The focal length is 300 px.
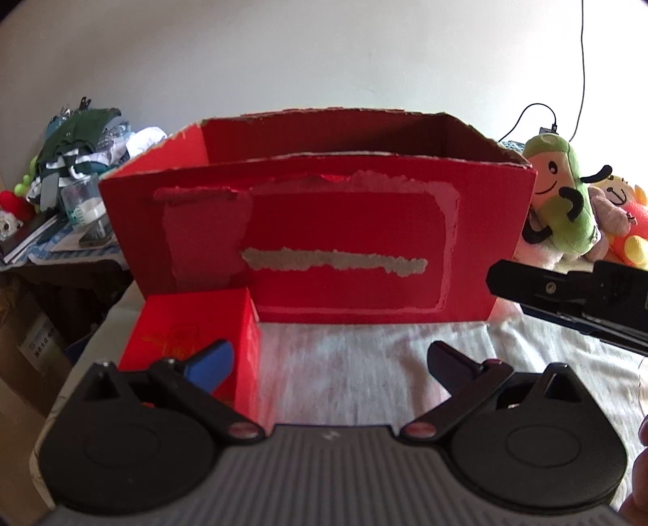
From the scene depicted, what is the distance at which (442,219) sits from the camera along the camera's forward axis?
0.169 meters

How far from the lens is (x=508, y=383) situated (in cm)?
8.0

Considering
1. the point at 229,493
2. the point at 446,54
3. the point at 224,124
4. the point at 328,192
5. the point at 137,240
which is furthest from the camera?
the point at 446,54

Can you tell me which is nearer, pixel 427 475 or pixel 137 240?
pixel 427 475

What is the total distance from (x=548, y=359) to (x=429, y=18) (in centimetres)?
73.3

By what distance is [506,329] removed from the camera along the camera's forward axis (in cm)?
21.3

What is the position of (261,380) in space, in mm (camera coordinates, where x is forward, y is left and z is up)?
(190, 49, -75)

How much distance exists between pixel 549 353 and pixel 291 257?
21.4 centimetres

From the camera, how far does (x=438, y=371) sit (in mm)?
123

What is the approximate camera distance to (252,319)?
0.663 ft

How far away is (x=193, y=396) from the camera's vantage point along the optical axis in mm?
72

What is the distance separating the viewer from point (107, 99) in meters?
0.605

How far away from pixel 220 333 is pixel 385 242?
113 mm

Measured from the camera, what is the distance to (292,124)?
0.309 meters

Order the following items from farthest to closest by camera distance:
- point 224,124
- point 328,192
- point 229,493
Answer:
point 224,124, point 328,192, point 229,493

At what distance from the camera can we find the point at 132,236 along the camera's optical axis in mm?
184

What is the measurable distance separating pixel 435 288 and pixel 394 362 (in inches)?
2.34

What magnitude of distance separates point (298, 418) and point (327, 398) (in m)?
0.023

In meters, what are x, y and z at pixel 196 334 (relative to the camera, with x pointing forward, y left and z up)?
(0.166, 0.083, -0.040)

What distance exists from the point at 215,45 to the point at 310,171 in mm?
703

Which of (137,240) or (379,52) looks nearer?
(137,240)

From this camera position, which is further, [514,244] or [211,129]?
[211,129]

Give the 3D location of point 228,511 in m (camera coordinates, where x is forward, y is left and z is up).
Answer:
(0.036, 0.018, -0.040)
